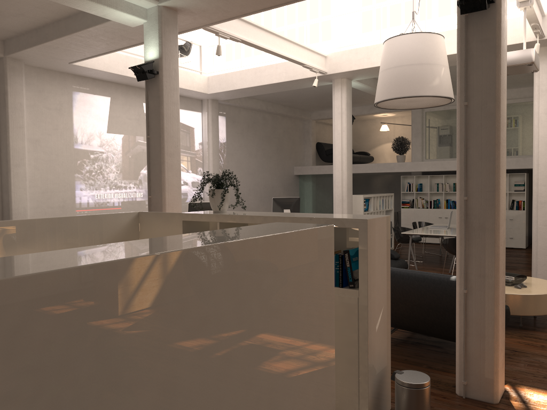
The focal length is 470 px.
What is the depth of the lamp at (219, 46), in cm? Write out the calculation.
Endpoints: (218, 34), (218, 56)
Real size ≈ 40.3 cm
Size in the image = 56 − 34 = 22 px
Distance = focal length × real size ÷ size in the image = 470 × 40.3 ÷ 22 = 861.0 cm
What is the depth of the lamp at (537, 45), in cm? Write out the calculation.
Endpoints: (538, 34), (536, 53)
Real size ≈ 35.2 cm
Size in the image = √((538 − 536)² + (53 − 34)²) = 19 px
Distance = focal length × real size ÷ size in the image = 470 × 35.2 ÷ 19 = 870.7 cm
